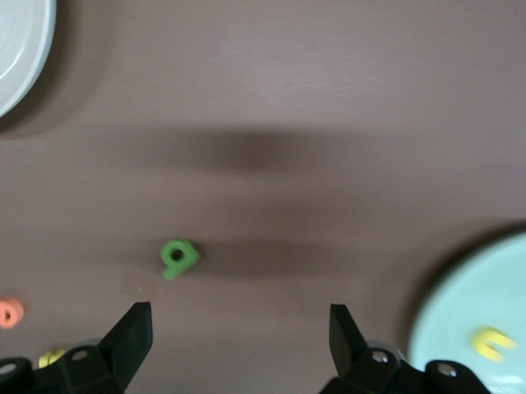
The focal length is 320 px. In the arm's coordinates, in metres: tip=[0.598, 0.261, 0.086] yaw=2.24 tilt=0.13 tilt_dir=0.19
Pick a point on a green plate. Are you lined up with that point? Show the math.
Green plate: at (460, 320)
Where the gripper would land: (257, 246)
Offset right in the picture: about 0.161 m
Offset up in the picture: about -0.059 m
Picture right, in the arm's axes = (cos(yaw), sin(yaw)) = (cos(2.24), sin(2.24)) = (-0.620, 0.784)
Picture up, in the arm's axes = (-sin(yaw), cos(yaw)) = (-0.784, -0.620)
Move = offset right * picture right + offset up * picture up = 0.161 * (-0.620, 0.784) + (-0.059) * (-0.784, -0.620) = (-0.054, 0.163) m
New position = tip + move = (0.598, 0.261) + (-0.054, 0.163) = (0.544, 0.424) m
Distance to move = sqrt((-0.054)^2 + 0.163^2) = 0.172 m
Lined up (within 0.02 m)? 0.172 >= 0.02, so no
